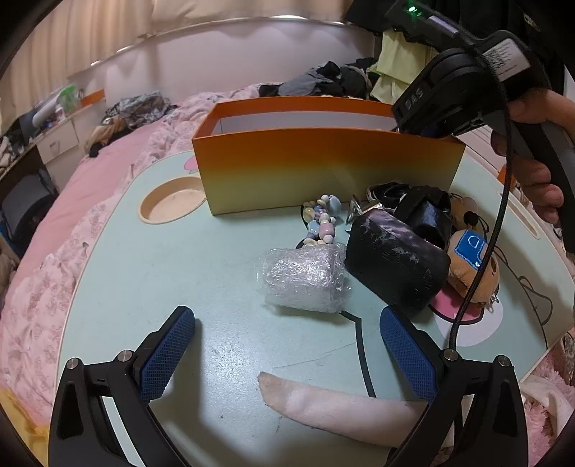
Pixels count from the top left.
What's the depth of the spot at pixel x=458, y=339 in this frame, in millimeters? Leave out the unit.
96

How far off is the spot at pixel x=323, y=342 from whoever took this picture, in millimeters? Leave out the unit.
104

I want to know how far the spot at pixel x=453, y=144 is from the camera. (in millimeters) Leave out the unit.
145

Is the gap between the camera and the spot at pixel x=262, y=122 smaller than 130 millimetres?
no

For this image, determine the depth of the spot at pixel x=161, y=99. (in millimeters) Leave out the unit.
962

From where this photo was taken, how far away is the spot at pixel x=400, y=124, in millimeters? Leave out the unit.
132

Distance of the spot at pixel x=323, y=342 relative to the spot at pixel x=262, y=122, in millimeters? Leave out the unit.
232

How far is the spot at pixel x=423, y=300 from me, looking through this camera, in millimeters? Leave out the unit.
90

